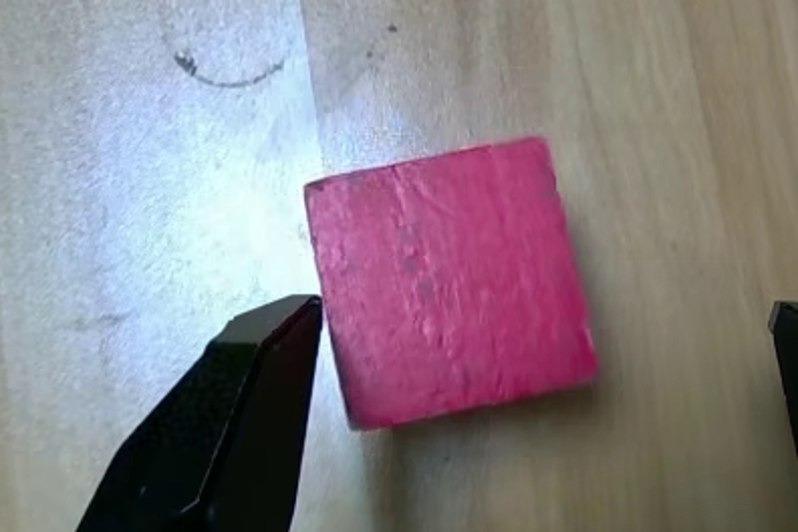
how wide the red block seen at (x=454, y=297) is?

About 3.7 cm, judging by the image.

